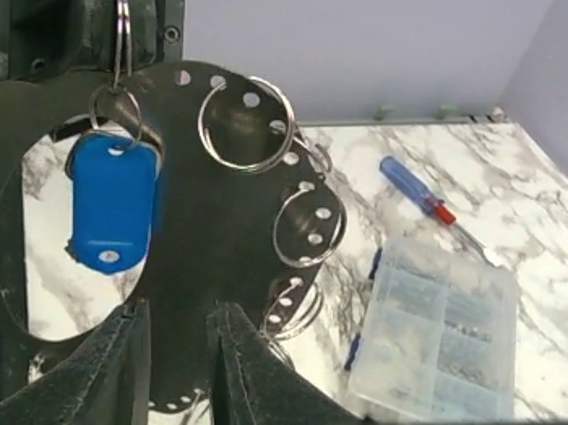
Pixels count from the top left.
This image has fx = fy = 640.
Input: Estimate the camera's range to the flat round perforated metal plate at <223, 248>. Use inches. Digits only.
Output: 6.4
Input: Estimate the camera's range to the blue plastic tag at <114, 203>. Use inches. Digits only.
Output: 6.2
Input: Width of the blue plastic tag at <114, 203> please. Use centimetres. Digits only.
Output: 2.1
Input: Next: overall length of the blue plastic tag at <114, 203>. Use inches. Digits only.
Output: 1.4
